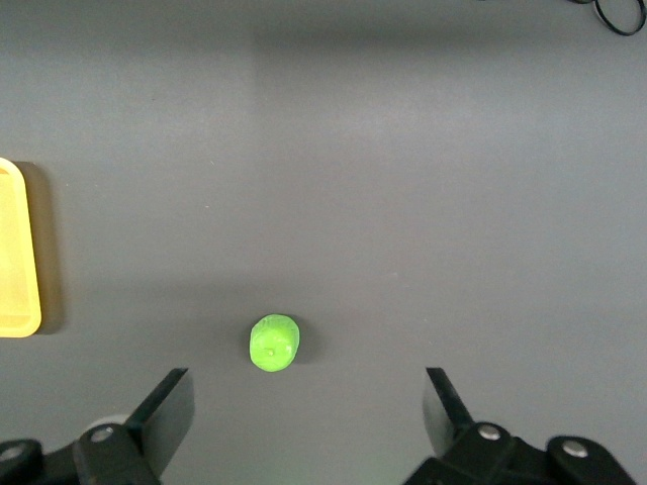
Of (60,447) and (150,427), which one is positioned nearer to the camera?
(150,427)

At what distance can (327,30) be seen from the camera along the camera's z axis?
52.1 centimetres

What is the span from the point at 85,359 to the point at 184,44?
0.50m

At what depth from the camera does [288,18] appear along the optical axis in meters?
0.52

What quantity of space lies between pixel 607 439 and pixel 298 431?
0.50m

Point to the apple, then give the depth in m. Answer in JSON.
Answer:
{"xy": [274, 343], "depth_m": 0.546}

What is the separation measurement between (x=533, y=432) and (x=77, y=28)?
0.91m

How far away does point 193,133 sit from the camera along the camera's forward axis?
1.803 feet

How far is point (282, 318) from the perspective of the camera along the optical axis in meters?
0.58

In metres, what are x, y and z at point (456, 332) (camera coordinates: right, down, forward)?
(0.201, 0.137, 0.601)

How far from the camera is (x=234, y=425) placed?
640 millimetres

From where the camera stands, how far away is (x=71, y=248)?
23.00 inches

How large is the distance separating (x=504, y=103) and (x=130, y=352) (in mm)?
670

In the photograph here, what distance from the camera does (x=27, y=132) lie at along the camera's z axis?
1.811 ft

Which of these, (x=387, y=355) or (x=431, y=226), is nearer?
(x=431, y=226)

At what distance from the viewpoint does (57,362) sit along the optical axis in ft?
2.04

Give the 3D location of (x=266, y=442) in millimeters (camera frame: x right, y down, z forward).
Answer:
(-99, 328, 645)

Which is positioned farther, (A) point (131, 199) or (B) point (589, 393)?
(B) point (589, 393)
